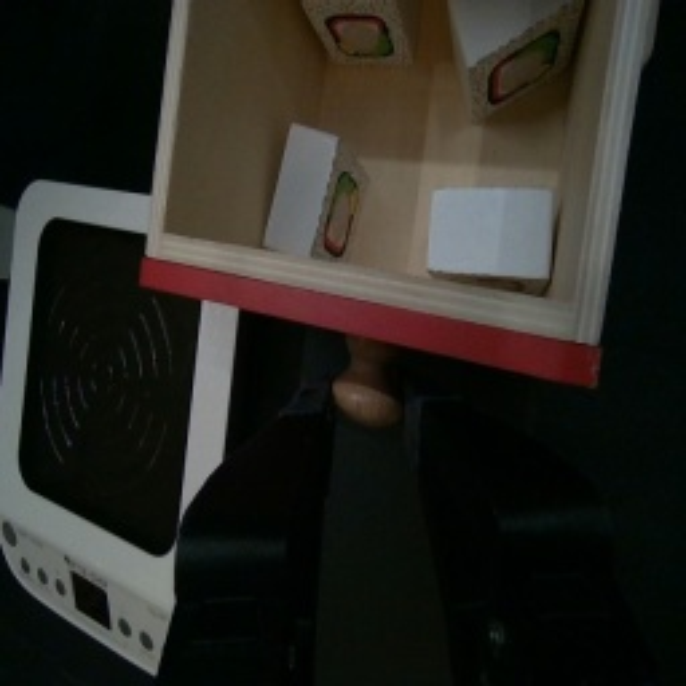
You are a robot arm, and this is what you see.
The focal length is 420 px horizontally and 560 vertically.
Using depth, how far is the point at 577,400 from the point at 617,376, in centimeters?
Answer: ~1.3 centimetres.
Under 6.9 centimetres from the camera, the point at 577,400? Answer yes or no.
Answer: No.
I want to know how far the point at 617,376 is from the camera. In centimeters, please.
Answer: ~13.4 centimetres.
